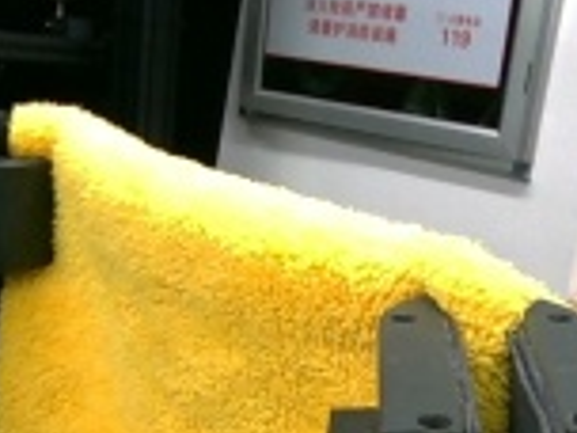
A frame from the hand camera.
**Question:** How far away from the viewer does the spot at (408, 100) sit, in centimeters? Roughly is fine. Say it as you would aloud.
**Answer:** One hundred forty-six centimetres

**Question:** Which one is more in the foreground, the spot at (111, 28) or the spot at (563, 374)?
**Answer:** The spot at (563, 374)

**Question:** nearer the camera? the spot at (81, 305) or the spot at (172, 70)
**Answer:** The spot at (81, 305)

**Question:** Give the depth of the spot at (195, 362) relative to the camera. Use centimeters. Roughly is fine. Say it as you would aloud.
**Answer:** Sixteen centimetres

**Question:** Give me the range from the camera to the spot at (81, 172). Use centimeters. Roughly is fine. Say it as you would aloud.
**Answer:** Eighteen centimetres

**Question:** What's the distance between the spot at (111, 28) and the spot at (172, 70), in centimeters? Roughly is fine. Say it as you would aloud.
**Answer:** Twelve centimetres

